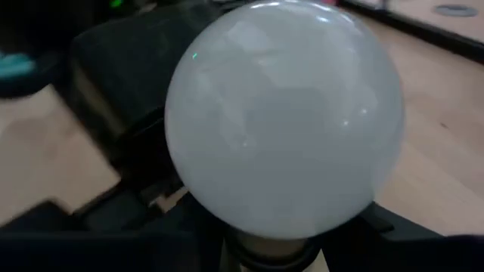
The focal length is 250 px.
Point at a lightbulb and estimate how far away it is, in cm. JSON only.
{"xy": [284, 120], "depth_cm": 5.6}
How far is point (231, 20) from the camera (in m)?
0.064
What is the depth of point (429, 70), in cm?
34.0
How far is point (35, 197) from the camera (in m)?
0.216
